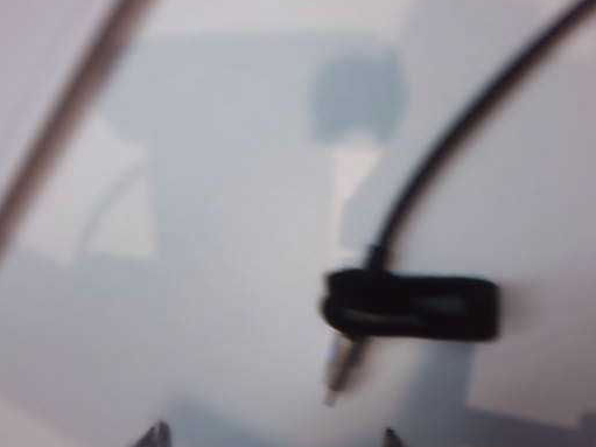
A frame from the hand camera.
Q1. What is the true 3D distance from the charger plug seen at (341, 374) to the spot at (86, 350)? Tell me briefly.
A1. That's roughly 4.0 inches.

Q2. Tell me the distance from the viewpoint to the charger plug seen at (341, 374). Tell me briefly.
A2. Approximately 6.2 inches.

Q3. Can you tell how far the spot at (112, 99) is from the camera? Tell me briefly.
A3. 6.6 inches.

